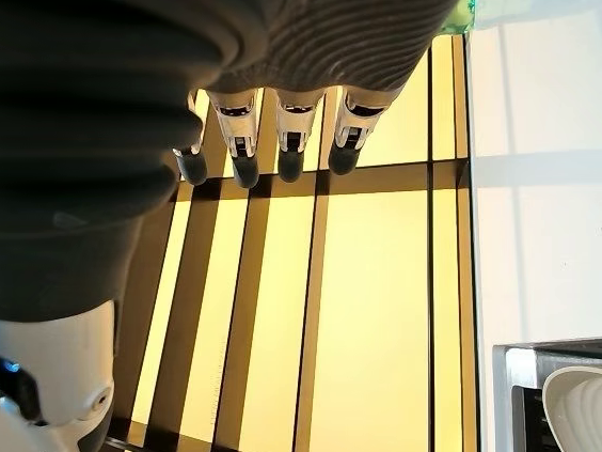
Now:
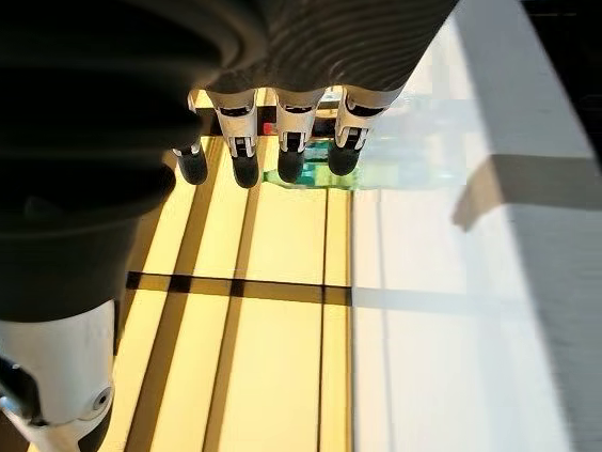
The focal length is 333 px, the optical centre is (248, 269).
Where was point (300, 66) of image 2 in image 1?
on the gripper
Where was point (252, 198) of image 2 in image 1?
hidden
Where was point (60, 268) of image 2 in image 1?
on the gripper
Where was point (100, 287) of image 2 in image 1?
on the gripper
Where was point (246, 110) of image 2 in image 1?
on the gripper
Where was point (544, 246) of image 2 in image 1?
out of view
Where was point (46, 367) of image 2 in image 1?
on the gripper
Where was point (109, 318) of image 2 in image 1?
on the gripper
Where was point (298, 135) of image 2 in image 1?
on the gripper
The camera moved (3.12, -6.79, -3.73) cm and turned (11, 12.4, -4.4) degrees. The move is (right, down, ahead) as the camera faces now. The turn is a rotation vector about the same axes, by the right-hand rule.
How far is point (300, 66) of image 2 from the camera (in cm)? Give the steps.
In image 1: it moves with the camera, so can't triangulate
Depth by eye ~ 7.8 cm
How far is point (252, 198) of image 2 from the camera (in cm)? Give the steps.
In image 1: hidden, so can't triangulate
Depth by eye ~ 81.3 cm
